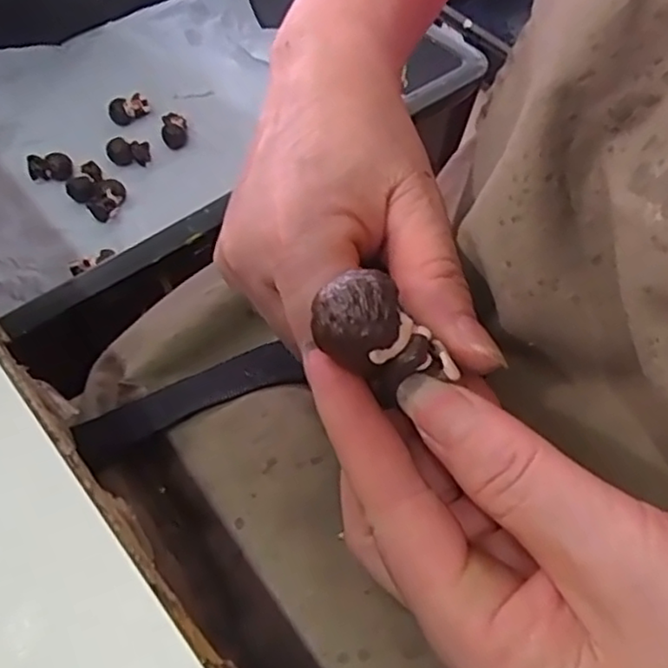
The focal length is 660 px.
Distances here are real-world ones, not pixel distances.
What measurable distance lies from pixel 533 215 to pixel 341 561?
0.11m

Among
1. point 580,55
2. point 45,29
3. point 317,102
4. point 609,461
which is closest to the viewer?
point 580,55

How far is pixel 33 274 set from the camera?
0.55 meters

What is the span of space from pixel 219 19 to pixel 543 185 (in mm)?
650

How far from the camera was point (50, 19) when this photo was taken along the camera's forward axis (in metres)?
0.67

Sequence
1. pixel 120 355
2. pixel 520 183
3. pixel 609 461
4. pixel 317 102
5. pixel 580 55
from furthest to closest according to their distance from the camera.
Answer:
pixel 120 355 → pixel 317 102 → pixel 609 461 → pixel 520 183 → pixel 580 55

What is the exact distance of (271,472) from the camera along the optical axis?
8.64 inches

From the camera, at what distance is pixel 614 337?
0.18 meters

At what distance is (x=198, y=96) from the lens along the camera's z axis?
0.69m

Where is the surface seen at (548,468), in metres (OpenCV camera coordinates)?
(0.047, 0.029, 0.145)

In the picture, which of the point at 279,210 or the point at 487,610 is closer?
the point at 487,610

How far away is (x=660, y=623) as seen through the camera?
0.420ft

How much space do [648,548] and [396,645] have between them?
7.8 centimetres

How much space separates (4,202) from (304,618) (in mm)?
550

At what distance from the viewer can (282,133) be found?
0.21 m

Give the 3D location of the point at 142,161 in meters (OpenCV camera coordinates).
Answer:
(-0.183, -0.165, 0.636)

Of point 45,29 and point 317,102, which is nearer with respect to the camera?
point 317,102

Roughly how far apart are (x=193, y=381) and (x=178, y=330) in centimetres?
4.3

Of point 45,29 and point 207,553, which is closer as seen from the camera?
point 207,553

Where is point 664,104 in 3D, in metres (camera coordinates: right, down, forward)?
(0.073, -0.050, 0.146)

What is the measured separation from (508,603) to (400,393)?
0.178ft

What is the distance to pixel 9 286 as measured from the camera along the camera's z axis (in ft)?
1.78

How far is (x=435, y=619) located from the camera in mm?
150
